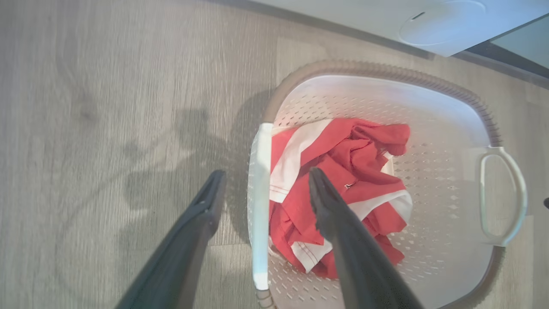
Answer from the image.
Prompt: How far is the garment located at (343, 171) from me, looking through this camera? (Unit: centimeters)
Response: Approximately 26 centimeters.

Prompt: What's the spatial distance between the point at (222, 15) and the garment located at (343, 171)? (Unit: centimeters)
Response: roughly 28 centimeters

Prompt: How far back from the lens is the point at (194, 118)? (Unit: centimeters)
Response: Depth: 29 centimeters.

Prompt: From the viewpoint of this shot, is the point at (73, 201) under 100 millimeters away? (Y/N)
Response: N

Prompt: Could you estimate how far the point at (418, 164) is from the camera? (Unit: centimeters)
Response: Close to 30 centimeters.

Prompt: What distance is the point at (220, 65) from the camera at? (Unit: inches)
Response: About 12 inches from the camera.

